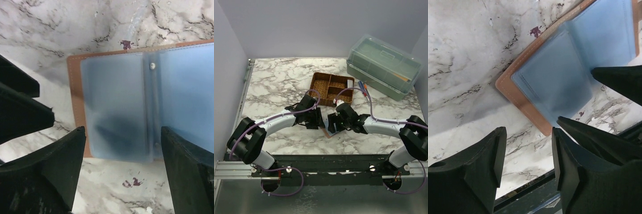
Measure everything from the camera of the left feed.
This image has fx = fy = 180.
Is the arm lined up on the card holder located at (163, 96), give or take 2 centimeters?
No.
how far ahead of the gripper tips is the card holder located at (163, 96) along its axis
0.020 meters.
